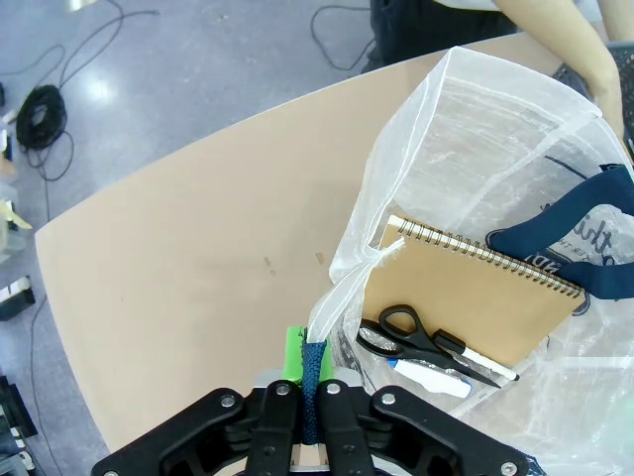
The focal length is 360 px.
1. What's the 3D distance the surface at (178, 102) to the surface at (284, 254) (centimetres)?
125.7
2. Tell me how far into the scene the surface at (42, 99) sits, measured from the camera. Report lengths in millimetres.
1422
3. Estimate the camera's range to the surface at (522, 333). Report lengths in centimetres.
27.4
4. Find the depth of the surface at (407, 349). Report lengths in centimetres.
29.9
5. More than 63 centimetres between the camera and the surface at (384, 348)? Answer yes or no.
No.
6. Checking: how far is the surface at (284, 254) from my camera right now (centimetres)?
39.4
